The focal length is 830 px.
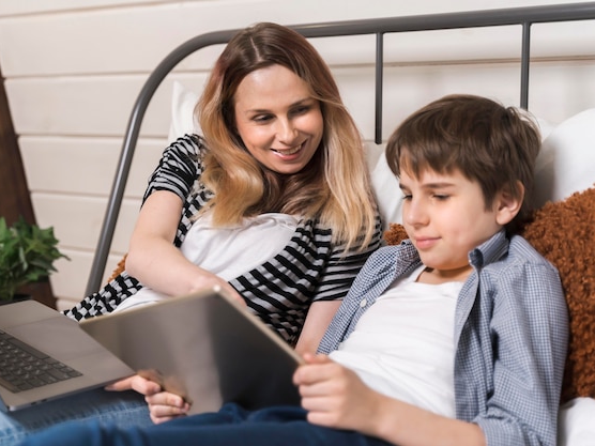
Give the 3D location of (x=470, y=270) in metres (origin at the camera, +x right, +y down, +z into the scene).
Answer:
(0.24, 0.07, 1.16)

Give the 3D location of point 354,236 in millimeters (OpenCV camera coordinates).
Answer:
(94, 23, 1369)

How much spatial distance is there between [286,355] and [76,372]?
432 mm

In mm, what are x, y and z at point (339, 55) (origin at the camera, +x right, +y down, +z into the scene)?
(95, -380, 1879)

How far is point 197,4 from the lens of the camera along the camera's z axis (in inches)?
81.1

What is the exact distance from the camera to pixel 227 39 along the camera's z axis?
1.81 meters

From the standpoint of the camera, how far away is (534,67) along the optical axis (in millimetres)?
1579

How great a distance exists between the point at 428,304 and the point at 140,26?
135 centimetres

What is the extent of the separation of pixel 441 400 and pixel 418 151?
12.8 inches

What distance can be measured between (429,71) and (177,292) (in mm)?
740

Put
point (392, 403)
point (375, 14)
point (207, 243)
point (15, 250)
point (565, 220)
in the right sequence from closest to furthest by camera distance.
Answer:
point (392, 403) → point (565, 220) → point (207, 243) → point (375, 14) → point (15, 250)

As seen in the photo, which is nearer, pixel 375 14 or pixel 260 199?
pixel 260 199

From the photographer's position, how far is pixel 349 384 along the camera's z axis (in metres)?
0.89

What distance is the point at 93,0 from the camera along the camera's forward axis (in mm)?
2250

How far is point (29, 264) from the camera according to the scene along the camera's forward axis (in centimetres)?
225

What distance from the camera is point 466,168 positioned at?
108cm

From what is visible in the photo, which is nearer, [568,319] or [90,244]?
[568,319]

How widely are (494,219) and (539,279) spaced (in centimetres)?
11

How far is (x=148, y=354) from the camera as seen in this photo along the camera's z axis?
101cm

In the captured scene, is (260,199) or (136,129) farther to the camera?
(136,129)

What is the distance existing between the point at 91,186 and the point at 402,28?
1.23m

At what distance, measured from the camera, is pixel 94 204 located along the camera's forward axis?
248 centimetres

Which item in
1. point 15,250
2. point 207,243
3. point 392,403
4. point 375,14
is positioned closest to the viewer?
point 392,403
